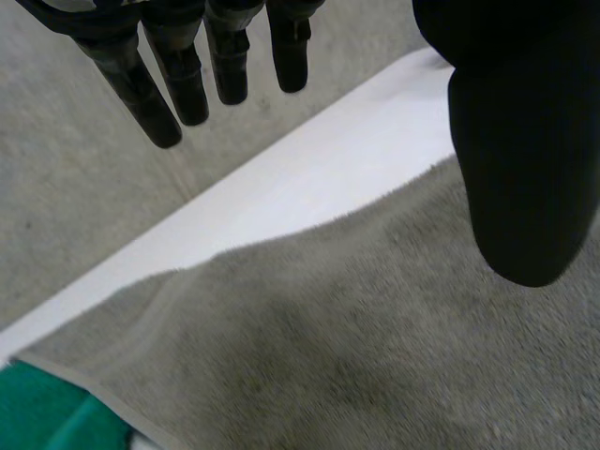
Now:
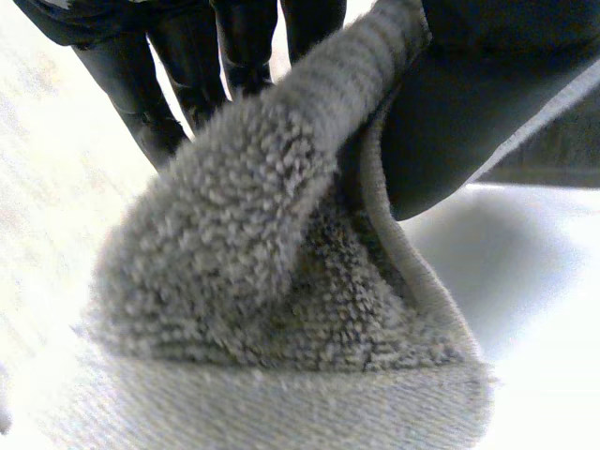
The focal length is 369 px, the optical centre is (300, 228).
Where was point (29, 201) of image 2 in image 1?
out of view
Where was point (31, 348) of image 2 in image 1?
out of view
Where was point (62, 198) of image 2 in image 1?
out of view
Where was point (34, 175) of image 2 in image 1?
out of view
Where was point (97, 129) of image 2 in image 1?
out of view
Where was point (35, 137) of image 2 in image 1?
out of view
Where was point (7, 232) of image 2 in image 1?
out of view
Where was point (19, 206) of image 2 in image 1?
out of view
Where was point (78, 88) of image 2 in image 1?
out of view
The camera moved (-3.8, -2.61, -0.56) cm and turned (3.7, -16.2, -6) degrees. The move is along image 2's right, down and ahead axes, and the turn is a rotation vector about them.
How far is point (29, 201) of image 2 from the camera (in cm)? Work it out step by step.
Match in image 1: out of view, so can't triangulate
Depth ≈ 52.4 cm
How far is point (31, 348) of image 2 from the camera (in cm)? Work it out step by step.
Match in image 1: out of view, so can't triangulate
Depth ≈ 53.3 cm
